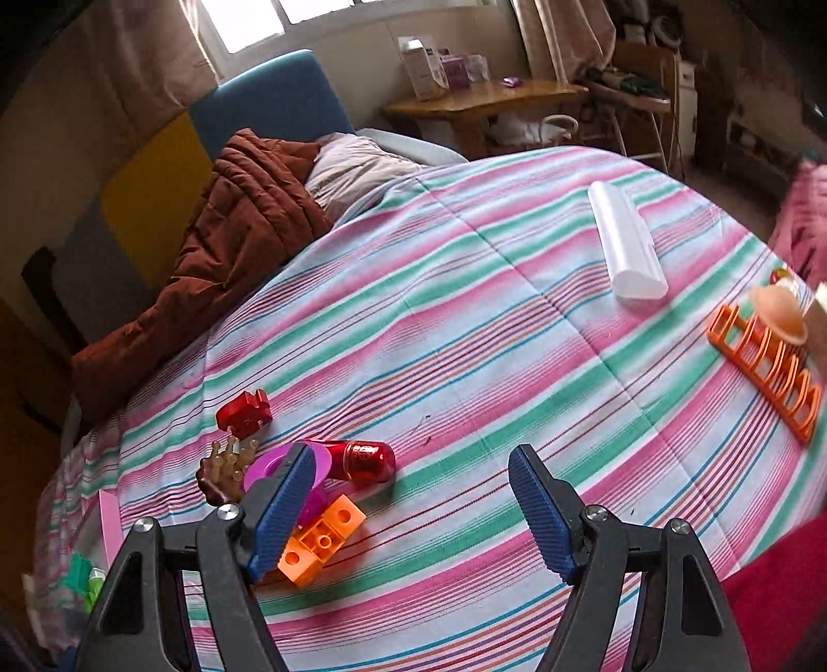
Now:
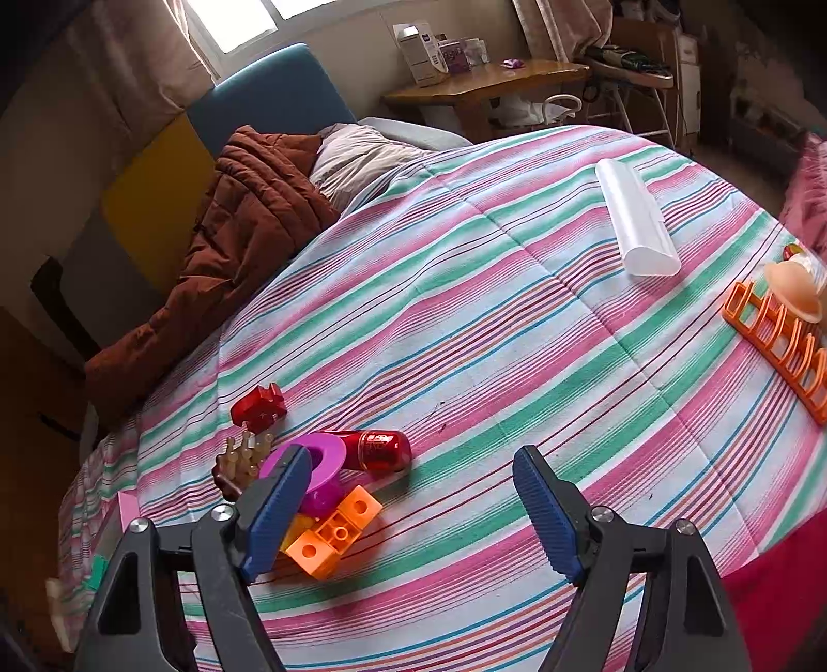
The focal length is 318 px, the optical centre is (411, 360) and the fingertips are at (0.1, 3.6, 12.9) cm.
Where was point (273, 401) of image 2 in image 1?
[259, 407]
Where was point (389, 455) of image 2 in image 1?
[374, 465]
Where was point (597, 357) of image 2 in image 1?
[582, 376]
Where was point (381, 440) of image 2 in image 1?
[367, 451]
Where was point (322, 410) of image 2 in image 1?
[308, 418]
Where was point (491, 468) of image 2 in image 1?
[475, 481]
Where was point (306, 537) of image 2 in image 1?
[290, 545]
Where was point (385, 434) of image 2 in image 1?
[371, 445]
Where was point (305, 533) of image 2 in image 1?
[290, 540]
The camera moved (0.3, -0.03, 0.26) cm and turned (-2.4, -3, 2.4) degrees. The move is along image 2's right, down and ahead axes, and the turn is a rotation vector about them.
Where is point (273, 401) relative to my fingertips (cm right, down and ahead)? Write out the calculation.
Match in image 1: (259, 407)
Lens distortion: small
With the camera's turn undone = (259, 407) rotated by (2.4, 3, -2.4) degrees = (281, 398)
Parallax in x = 281 - 273 = 8 px, too small to triangulate
Estimated depth: about 23.4 cm
Right of the camera: about -10.9 cm
Down from the camera: about 3.2 cm
Offset = (right, down, depth) - fingertips = (-10.9, 3.2, 23.4) - (0.1, 3.6, 12.9) = (-11.0, -0.4, 10.5) cm
Between the fingers? no
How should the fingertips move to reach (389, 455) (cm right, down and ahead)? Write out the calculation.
Match in image 1: (374, 465)
Lens distortion: small
With the camera's turn undone = (374, 465) rotated by (2.4, 3, -2.4) degrees = (395, 451)
Parallax in x = 395 - 389 = 6 px, too small to triangulate
Estimated depth: about 17.6 cm
Right of the camera = (x - centre x) * depth / focal length = (389 - 411) * 17.6 / 318 = -1.2 cm
Down from the camera = (y - centre y) * depth / focal length = (455 - 360) * 17.6 / 318 = 5.3 cm
Offset = (right, down, depth) - fingertips = (-1.2, 5.3, 17.6) - (0.1, 3.6, 12.9) = (-1.3, 1.7, 4.7) cm
Between the fingers? no
